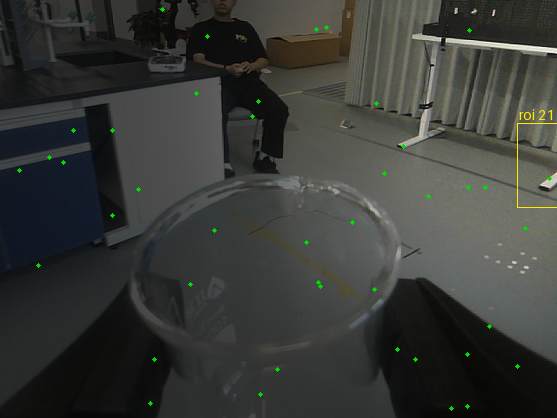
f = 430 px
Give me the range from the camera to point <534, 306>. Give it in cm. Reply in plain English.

It's roughly 176.5 cm from the lens.

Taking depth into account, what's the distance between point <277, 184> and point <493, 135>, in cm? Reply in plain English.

Approximately 397.4 cm.

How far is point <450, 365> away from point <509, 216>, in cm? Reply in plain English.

About 268.2 cm apart.

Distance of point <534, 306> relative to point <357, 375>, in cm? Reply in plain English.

199.8 cm

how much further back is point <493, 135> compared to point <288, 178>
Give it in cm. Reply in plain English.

Something like 350.6 cm.

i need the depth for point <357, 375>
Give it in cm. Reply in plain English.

Point <357, 375> sits about 9.6 cm away.

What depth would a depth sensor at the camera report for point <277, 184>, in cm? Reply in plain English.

The camera is 12.3 cm from point <277, 184>.

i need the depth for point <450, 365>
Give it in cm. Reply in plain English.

Maybe 8.5 cm.

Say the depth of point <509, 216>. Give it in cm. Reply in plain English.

Estimated at 244.8 cm.

